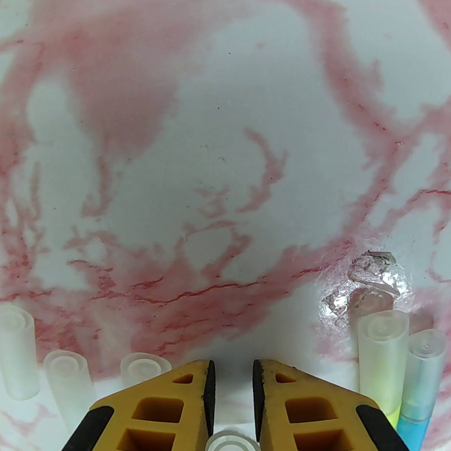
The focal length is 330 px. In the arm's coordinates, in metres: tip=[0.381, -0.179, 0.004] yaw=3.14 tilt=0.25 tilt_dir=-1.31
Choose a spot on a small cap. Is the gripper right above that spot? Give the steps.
Small cap: pixel (138, 366)
Spot straight below the gripper: (214, 362)
Error right in the image ~ -0.024 m
Error up in the image ~ -0.003 m
Image right, in the arm's axes = (cos(yaw), sin(yaw)) = (cos(3.14), sin(3.14)) = (-1.000, 0.002)
Image up, in the arm's axes = (-sin(yaw), cos(yaw)) = (-0.002, -1.000)
Move = error right * image right + error up * image up = -0.024 * (-1.000, 0.002) + (-0.003) * (-0.002, -1.000) = (0.024, 0.003) m
Target = tip + move = (0.381, -0.179) + (0.024, 0.003) = (0.405, -0.176) m
Distance to move = sqrt(0.024**2 + 0.003**2) = 0.024 m
Lined up (within 0.02 m)? 0.024 >= 0.02, so no
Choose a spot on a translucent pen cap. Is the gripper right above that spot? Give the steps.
Translucent pen cap: pixel (427, 345)
Spot straight below the gripper: (214, 362)
Error right in the image ~ 0.067 m
Error up in the image ~ 0.005 m
Image right, in the arm's axes = (cos(yaw), sin(yaw)) = (cos(3.14), sin(3.14)) = (-1.000, 0.002)
Image up, in the arm's axes = (-sin(yaw), cos(yaw)) = (-0.002, -1.000)
Move = error right * image right + error up * image up = 0.067 * (-1.000, 0.002) + 0.005 * (-0.002, -1.000) = (-0.067, -0.005) m
Target = tip + move = (0.381, -0.179) + (-0.067, -0.005) = (0.314, -0.184) m
Distance to move = sqrt((-0.067)**2 + (-0.005)**2) = 0.067 m
Lined up (within 0.02 m)? 0.067 >= 0.02, so no
